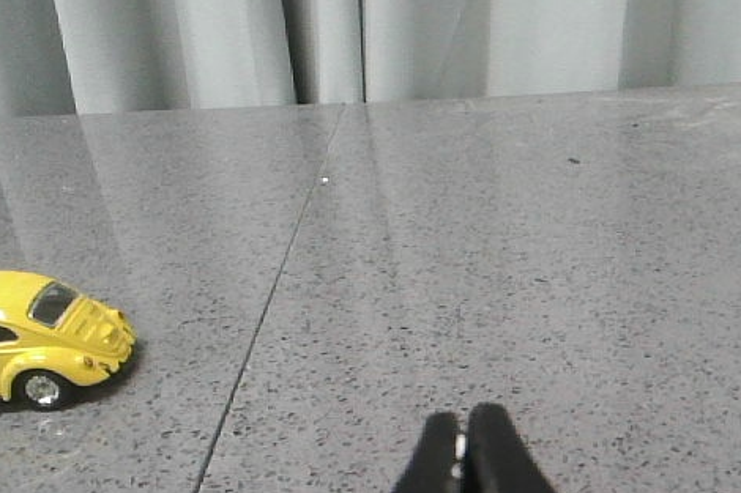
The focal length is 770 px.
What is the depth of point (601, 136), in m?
0.558
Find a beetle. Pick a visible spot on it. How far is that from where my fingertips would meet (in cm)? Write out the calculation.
Where the fingertips would meet: at (480, 468), depth ~ 11.7 cm
Beetle: at (38, 339), depth ~ 27.3 cm
Forward = object depth - fingertip depth = 27.3 - 11.7 = 15.6 cm
Right of the fingertips ~ -15.0 cm
Down from the fingertips ~ -0.3 cm
Total distance = sqrt(forward**2 + right**2 + down**2) = sqrt(15.6**2 + (-15.0)**2 + (-0.3)**2) = 21.6 cm
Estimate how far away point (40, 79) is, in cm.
69.1
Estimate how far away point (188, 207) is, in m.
0.455
